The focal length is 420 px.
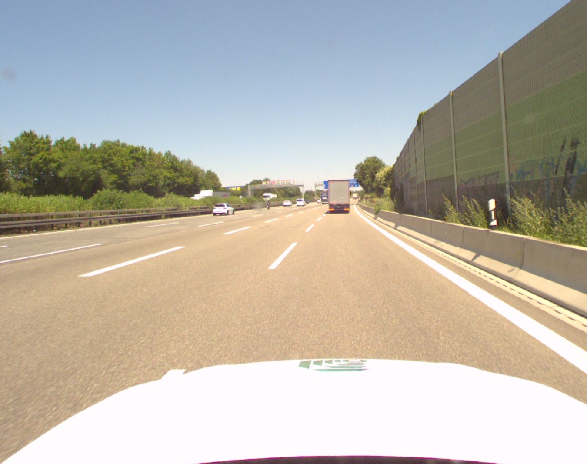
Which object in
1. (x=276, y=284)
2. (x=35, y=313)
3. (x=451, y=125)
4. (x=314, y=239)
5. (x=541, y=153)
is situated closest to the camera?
(x=35, y=313)

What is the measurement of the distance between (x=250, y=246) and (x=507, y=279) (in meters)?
9.24

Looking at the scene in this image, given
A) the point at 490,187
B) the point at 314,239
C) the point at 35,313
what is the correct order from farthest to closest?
the point at 314,239
the point at 490,187
the point at 35,313

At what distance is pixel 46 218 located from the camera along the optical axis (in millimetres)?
28047

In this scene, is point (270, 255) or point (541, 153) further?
point (270, 255)

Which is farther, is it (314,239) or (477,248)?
(314,239)

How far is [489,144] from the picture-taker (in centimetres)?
1195

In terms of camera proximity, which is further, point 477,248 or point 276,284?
point 477,248

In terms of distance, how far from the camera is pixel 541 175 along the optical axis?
30.7ft

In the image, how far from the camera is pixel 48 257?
1363 cm

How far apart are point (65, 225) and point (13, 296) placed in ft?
75.9

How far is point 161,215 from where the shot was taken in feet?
139

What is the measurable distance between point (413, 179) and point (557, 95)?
16.3 m

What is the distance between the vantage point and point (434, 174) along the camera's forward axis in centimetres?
1743

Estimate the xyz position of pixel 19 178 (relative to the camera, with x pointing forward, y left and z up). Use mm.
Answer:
(61200, 37270, 7444)

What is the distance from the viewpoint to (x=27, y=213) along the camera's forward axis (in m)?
25.8

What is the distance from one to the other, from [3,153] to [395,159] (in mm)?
54831

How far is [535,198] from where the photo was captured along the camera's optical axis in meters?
8.14

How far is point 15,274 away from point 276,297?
717 cm

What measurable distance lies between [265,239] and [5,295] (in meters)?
10.8

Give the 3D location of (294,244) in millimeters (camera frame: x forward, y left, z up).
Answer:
(15403, -120, -403)

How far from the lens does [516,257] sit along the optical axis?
751cm

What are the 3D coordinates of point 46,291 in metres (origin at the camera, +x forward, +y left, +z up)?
(8.28, 4.47, -1.05)
